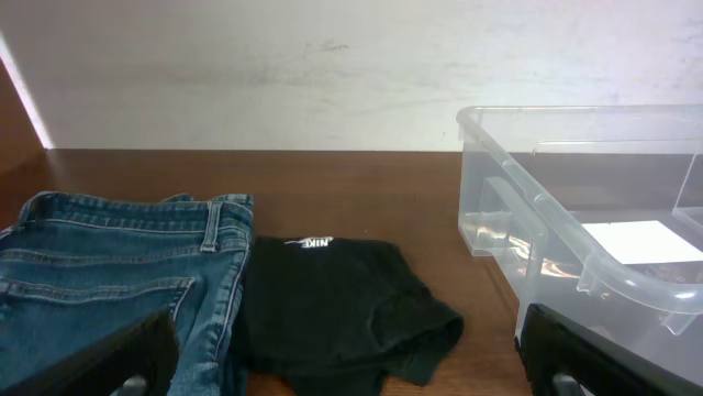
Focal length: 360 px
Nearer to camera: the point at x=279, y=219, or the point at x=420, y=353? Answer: The point at x=420, y=353
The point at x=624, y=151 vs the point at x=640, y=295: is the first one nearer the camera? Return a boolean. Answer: False
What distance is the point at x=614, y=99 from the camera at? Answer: About 587 mm
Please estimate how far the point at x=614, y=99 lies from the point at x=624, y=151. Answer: About 231 mm
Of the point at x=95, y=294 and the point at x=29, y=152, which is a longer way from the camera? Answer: The point at x=29, y=152
